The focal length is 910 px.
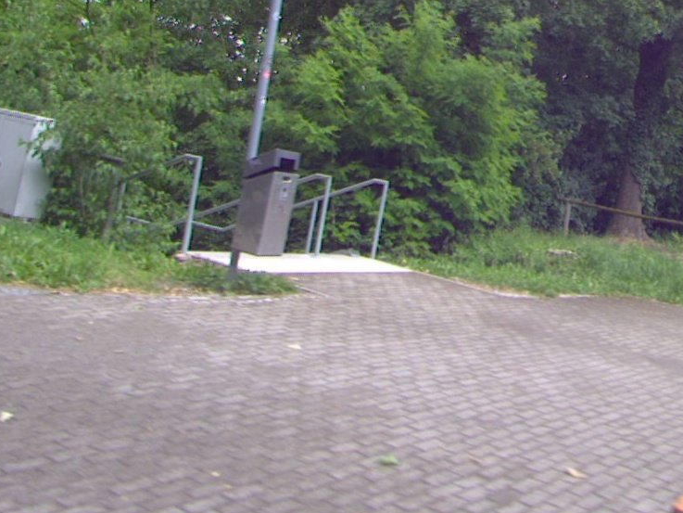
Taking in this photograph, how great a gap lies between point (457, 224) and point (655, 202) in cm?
953

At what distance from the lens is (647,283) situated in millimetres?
13369

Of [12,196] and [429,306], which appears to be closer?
[429,306]

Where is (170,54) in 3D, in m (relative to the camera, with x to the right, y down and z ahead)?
(-3.67, -4.34, 21.24)

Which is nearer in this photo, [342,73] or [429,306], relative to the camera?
[429,306]

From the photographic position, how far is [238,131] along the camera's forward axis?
1783 cm

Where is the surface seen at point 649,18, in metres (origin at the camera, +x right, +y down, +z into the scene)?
(6.07, -4.57, 17.24)

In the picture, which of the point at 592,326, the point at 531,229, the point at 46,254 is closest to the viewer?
the point at 46,254

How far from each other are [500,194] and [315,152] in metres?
3.44

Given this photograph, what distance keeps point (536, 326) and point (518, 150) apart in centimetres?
1021

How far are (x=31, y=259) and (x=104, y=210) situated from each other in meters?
1.69

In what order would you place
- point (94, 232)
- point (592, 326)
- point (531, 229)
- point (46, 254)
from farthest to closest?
point (531, 229)
point (94, 232)
point (592, 326)
point (46, 254)

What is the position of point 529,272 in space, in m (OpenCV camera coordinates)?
(2.76, 0.24, 13.29)

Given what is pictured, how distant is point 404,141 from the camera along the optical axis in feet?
49.2

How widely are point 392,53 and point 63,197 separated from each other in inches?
274

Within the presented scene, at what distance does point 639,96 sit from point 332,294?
50.8 ft

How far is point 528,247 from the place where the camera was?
602 inches

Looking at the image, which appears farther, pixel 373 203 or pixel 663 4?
pixel 663 4

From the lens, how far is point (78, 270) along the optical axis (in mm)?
7888

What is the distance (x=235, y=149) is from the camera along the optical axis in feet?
63.9

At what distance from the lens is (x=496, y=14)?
16.9 metres

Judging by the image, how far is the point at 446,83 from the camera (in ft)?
51.4

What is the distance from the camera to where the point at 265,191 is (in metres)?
7.80
